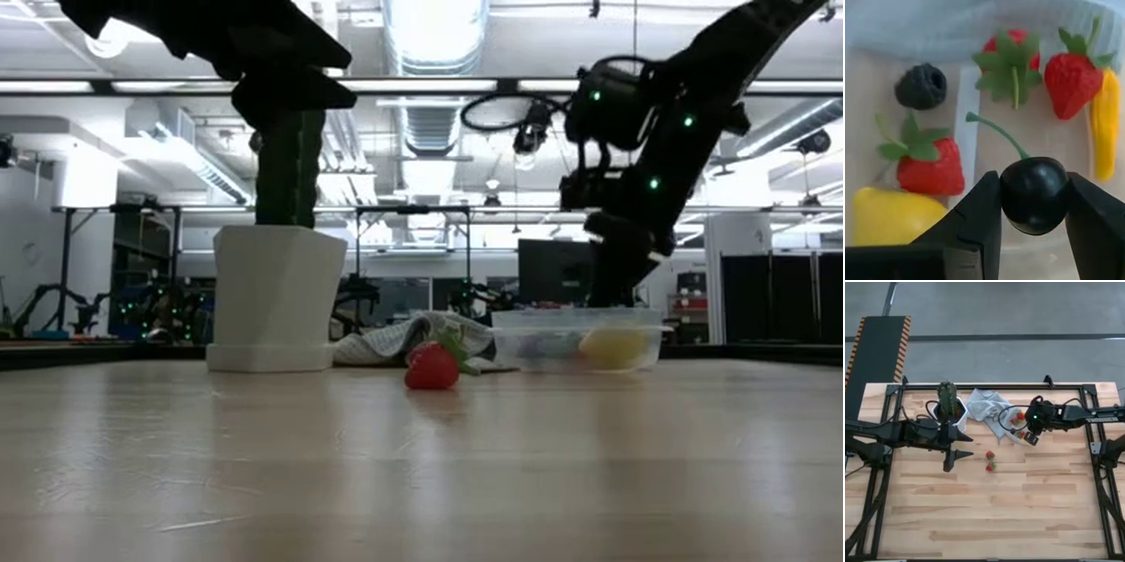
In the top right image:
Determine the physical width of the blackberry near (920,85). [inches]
1.0
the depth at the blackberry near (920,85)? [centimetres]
14.0
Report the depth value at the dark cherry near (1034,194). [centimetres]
9.1
